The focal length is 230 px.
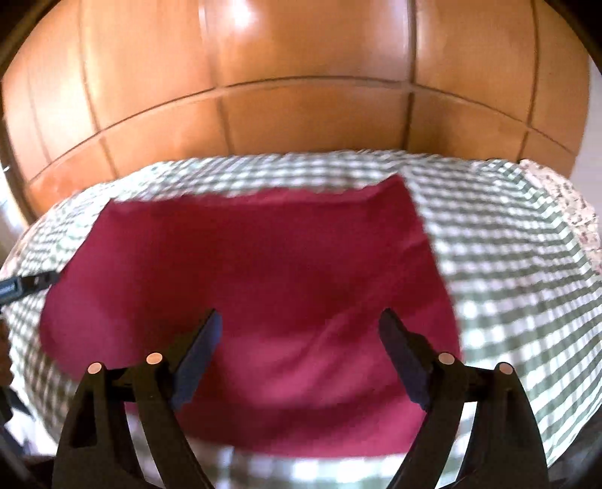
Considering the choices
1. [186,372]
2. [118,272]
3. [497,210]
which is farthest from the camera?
[497,210]

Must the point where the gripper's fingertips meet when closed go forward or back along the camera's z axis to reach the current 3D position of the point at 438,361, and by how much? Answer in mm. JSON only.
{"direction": "back", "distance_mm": 62}

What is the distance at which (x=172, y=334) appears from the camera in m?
0.15

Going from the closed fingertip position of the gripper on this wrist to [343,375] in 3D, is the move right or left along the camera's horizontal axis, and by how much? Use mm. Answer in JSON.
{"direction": "right", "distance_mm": 24}

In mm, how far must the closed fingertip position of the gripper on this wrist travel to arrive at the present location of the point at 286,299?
36

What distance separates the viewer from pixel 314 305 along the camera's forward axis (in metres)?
0.16

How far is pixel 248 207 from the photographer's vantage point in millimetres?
239

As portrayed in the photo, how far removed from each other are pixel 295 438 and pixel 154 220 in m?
0.26

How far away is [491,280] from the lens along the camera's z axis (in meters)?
0.19

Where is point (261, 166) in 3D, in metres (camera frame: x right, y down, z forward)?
(-0.068, -0.147, 0.370)

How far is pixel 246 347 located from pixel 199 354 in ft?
0.20

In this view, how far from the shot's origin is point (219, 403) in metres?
0.12

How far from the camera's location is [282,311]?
0.16m

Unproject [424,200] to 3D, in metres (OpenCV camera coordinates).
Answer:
(0.169, -0.072, 0.285)

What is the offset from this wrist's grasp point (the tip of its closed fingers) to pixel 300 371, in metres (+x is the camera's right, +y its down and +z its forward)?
(-0.002, 0.036, 0.000)

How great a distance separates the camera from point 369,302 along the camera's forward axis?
6.10 inches

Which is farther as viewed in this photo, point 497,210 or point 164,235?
point 497,210

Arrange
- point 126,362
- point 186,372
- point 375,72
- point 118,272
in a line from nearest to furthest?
point 186,372 → point 126,362 → point 118,272 → point 375,72

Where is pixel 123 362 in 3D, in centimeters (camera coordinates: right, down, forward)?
(-14.8, 9.1, 13.4)

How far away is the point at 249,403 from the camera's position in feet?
0.39

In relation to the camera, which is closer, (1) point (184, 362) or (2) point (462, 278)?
(1) point (184, 362)

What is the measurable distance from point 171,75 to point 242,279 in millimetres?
502

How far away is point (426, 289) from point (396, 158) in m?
0.30

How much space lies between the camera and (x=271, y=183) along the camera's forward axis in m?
0.32

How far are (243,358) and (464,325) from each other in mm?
179

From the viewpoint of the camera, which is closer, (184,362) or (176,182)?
(184,362)

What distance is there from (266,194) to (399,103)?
361mm
